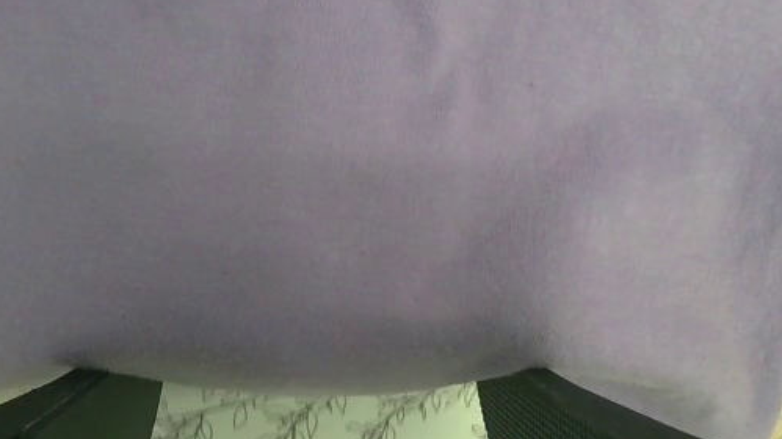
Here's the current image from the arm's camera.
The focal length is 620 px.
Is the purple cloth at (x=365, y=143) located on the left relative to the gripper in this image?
No.

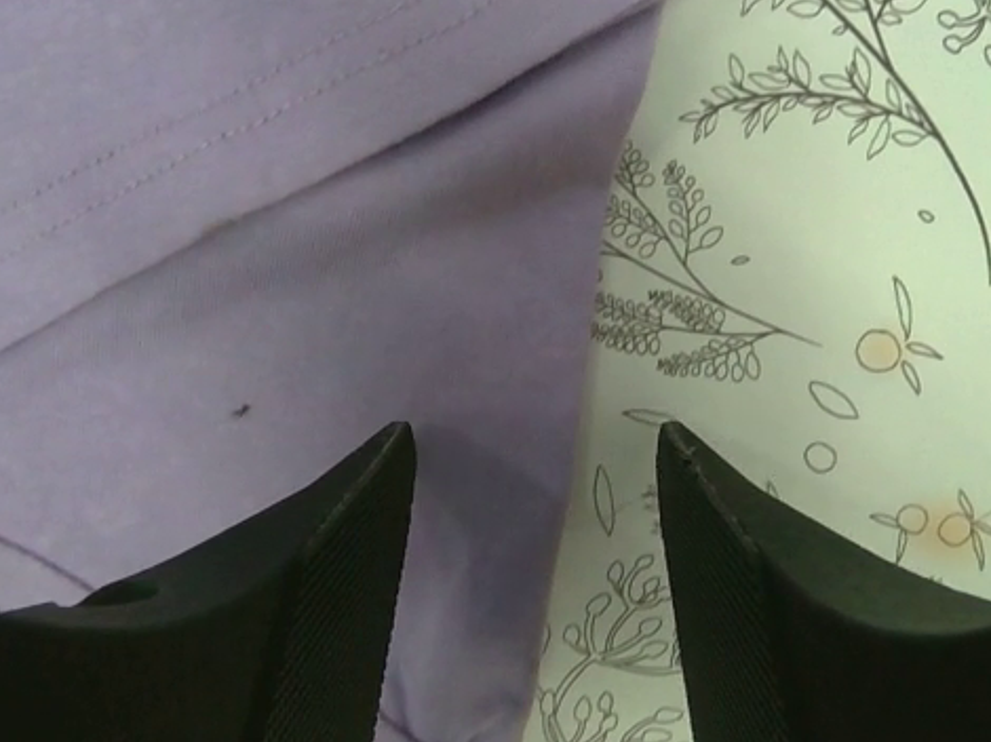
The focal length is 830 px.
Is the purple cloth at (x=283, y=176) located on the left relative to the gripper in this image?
Yes.

